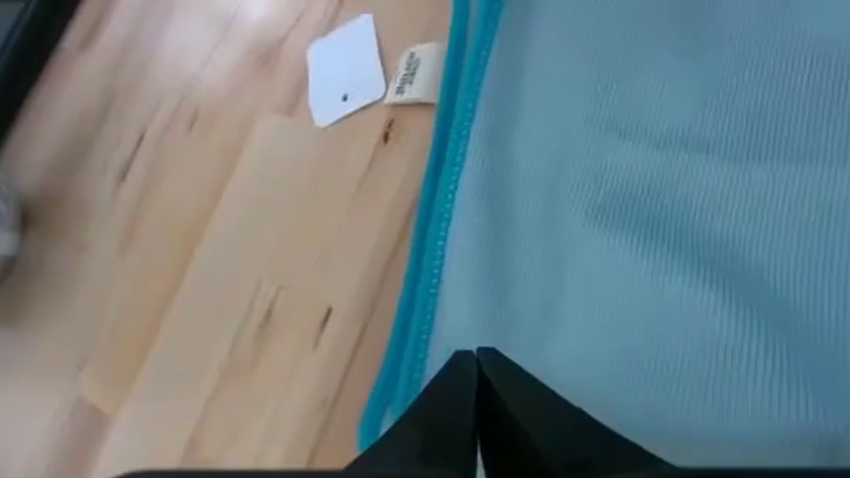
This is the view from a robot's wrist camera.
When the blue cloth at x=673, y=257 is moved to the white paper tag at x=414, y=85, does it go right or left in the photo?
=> left
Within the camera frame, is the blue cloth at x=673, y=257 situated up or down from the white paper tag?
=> down
